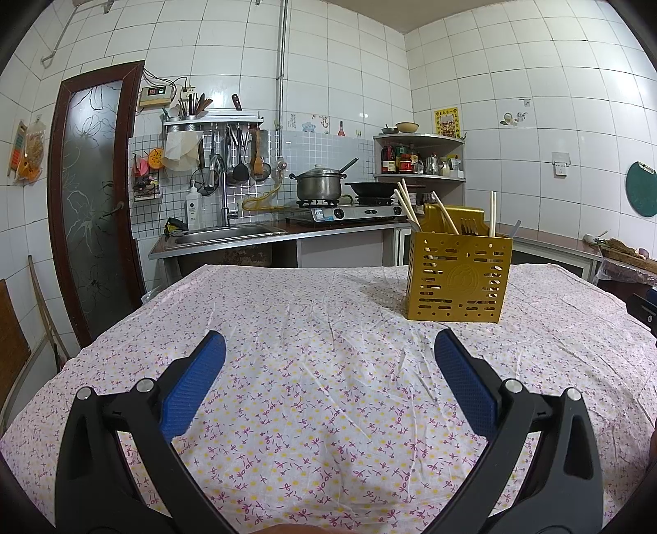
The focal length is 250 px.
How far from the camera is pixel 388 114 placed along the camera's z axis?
192.2 centimetres

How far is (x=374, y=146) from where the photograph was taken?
1911 millimetres

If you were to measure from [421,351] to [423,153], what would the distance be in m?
2.10

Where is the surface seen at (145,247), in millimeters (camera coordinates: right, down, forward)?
(-1078, -88, 1212)

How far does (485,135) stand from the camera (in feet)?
5.02

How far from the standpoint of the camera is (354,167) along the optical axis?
73.15 inches

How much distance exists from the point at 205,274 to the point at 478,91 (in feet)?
7.40

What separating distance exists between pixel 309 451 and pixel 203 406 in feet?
0.35

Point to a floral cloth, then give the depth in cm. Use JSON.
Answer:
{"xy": [308, 329], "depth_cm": 33.5}

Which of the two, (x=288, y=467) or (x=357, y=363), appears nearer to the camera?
(x=288, y=467)

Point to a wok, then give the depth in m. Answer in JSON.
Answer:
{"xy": [377, 188], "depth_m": 1.507}

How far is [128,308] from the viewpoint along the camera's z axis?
47.10 inches

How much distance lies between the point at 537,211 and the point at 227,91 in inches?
87.78

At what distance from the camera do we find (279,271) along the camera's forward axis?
57.6 centimetres

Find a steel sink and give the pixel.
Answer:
(230, 234)

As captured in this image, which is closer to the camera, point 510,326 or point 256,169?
point 510,326

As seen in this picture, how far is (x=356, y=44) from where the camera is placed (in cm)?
159.0

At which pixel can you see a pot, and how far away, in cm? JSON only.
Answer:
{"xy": [320, 185], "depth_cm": 130.1}

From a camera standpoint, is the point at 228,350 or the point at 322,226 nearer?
the point at 228,350

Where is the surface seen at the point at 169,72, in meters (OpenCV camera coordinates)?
(-0.975, -1.163, 0.990)

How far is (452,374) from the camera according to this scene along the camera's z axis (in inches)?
3.49
